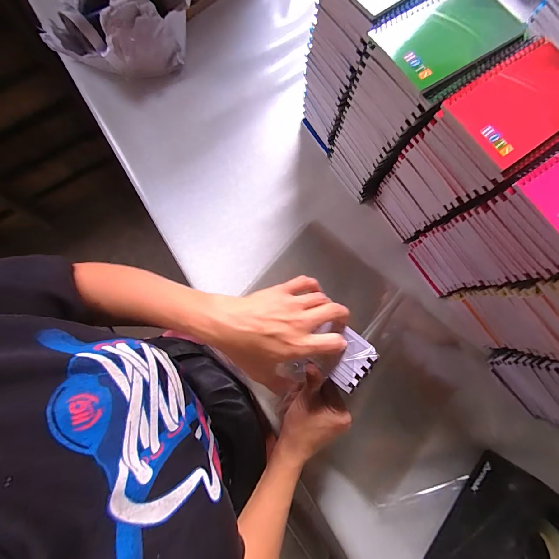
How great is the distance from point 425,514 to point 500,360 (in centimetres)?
22.8

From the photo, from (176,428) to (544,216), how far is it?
356mm

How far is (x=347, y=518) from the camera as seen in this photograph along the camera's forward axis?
427 mm

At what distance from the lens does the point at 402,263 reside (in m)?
0.480

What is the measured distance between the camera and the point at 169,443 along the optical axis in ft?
0.804

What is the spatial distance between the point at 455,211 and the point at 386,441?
0.323 metres

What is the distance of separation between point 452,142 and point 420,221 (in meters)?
0.132

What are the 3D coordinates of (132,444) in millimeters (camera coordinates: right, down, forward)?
(-104, 115, 224)

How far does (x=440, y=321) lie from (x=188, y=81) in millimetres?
589

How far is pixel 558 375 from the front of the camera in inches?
13.34

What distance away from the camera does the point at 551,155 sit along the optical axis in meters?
0.256

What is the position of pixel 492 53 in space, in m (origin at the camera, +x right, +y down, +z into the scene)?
(0.205, -0.220, 0.273)

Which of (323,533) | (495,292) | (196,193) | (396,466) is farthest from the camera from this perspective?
(323,533)

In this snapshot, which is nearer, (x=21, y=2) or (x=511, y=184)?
(x=511, y=184)

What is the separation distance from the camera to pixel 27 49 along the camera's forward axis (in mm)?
802

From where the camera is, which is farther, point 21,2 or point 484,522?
point 21,2

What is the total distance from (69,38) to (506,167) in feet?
2.218

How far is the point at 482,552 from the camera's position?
0.363m

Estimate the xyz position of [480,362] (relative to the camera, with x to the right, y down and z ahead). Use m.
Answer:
(0.298, 0.119, 0.455)

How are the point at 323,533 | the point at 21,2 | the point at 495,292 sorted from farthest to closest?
the point at 323,533 → the point at 21,2 → the point at 495,292

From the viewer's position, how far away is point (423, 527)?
0.418 metres

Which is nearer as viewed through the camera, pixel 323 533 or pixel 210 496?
pixel 210 496

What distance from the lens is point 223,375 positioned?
432 mm
